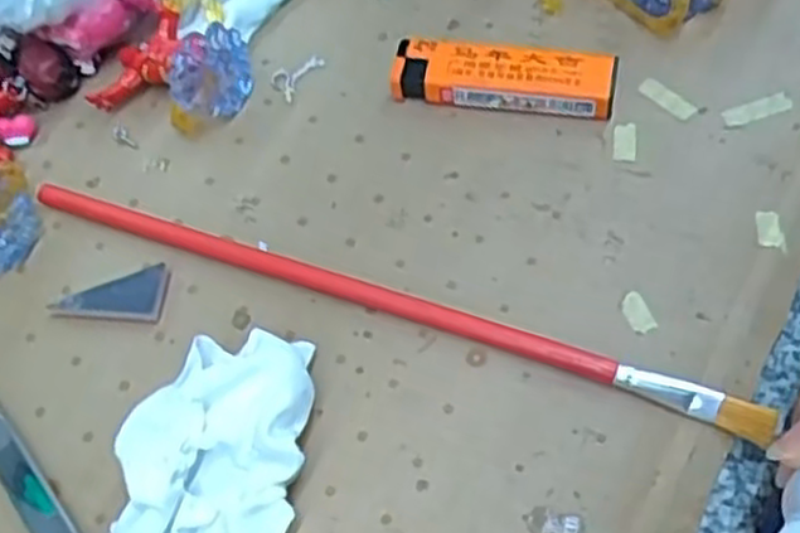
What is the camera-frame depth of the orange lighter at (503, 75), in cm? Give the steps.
Opposite edges: (390, 69), (614, 90)
Real size across the view ≈ 8.2 cm
Apparent size = sqrt((614 - 390)^2 + (90 - 69)^2) = 225 px
Focal length ≈ 920 px
Depth = focal length * real size / apparent size = 920 * 8.2 / 225 = 33.5 cm
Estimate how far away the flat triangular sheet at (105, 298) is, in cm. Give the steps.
Opposite edges: (52, 315), (169, 272)
Real size across the view ≈ 4.2 cm
Apparent size = sqrt((169 - 52)^2 + (315 - 272)^2) = 125 px
Depth = focal length * real size / apparent size = 920 * 4.2 / 125 = 30.9 cm
